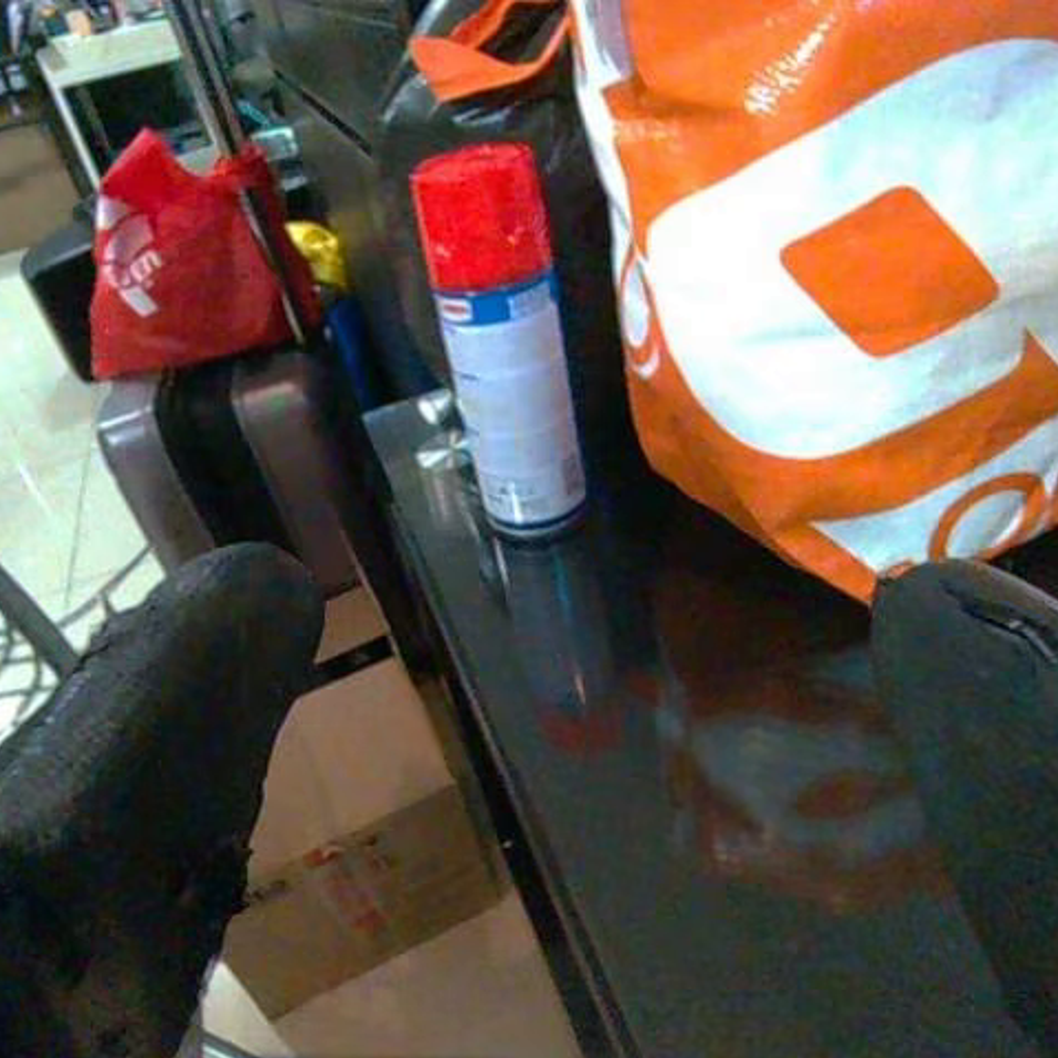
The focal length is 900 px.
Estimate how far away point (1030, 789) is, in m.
0.072
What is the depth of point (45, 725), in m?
0.067
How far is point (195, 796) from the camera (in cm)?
7.4
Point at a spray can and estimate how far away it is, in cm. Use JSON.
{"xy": [500, 332], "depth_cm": 43.3}
